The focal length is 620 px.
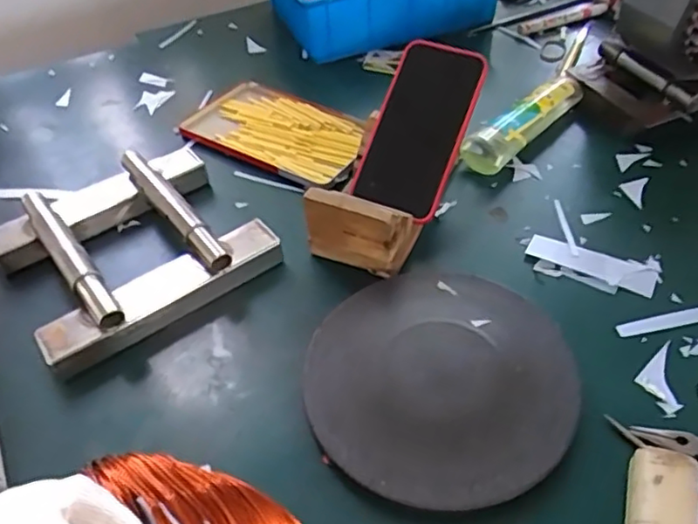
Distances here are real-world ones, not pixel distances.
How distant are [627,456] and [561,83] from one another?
425mm

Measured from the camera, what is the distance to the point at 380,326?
47.4 cm

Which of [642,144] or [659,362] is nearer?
[659,362]

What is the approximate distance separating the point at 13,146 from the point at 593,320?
614 millimetres

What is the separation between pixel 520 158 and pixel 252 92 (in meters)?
0.313

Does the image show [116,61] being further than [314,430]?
Yes

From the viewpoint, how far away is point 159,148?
685mm

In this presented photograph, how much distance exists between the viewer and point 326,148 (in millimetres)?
656

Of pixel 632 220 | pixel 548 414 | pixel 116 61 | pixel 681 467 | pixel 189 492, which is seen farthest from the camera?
pixel 116 61

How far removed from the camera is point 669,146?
25.06 inches

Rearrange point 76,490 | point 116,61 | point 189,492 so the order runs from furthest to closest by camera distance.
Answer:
point 116,61
point 189,492
point 76,490

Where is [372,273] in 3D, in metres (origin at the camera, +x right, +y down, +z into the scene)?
(0.021, 0.010, 0.533)

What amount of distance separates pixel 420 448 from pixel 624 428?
14.4 centimetres

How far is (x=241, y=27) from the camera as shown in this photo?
82.4 cm

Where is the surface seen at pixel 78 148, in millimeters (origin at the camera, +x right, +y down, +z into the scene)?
(-286, -121, 682)

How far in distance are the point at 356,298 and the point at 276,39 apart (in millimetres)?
445

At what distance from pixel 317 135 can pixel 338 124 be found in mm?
29

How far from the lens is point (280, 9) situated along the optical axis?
0.785 m

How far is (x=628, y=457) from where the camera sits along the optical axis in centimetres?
40.2

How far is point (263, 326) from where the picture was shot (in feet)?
1.700

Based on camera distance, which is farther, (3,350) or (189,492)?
(3,350)

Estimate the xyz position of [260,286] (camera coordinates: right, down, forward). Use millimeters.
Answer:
(-76, 21, 546)

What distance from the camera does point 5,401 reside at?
18.74 inches
